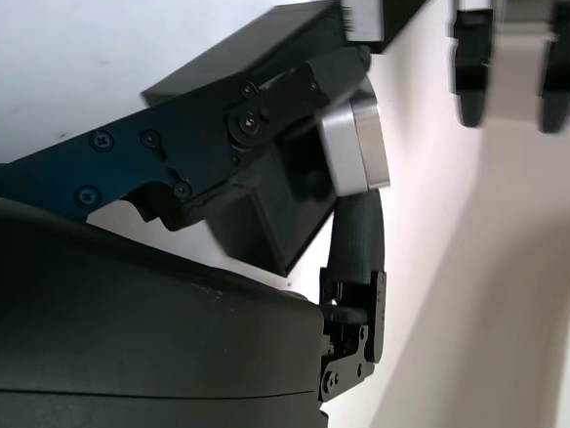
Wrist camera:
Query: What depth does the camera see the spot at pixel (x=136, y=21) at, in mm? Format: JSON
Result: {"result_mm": 119}
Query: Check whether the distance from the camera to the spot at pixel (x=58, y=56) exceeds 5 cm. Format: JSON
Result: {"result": true}
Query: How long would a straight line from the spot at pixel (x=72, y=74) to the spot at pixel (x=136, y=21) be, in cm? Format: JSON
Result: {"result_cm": 2.7}
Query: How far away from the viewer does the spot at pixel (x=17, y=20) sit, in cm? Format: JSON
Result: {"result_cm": 9.5}
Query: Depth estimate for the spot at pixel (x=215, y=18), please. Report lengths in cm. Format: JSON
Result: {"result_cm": 14.3}
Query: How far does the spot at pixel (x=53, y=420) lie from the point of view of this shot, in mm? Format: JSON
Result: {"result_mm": 50}
